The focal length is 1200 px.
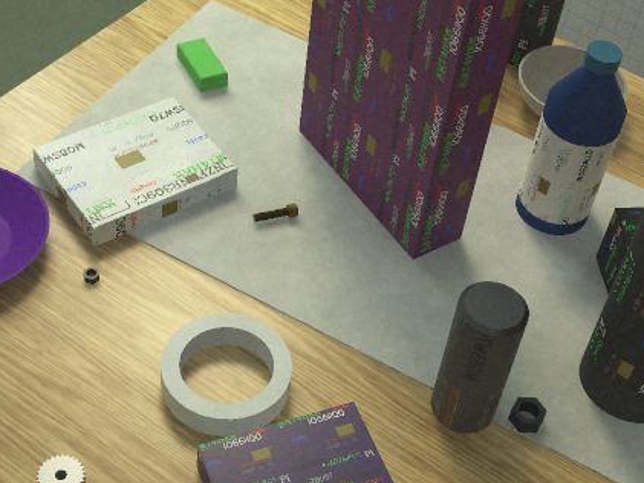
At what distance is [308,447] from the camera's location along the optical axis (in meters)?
0.90

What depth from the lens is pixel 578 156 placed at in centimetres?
104.4

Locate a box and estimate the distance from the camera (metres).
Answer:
[406,48], 0.966 metres

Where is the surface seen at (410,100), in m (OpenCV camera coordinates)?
(0.073, -0.117, 0.988)

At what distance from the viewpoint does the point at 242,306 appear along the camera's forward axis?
1.03 m

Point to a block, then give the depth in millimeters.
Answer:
(202, 64), 1208 millimeters

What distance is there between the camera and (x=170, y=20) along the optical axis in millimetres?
1286

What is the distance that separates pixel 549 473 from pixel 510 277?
0.20 m

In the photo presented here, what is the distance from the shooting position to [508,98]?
49.23 inches

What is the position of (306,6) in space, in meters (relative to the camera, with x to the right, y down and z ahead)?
(-0.017, -0.259, 1.324)

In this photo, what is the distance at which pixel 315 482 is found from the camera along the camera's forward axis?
883mm

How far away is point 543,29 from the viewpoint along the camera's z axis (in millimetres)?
1239

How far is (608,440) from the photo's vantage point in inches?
38.06
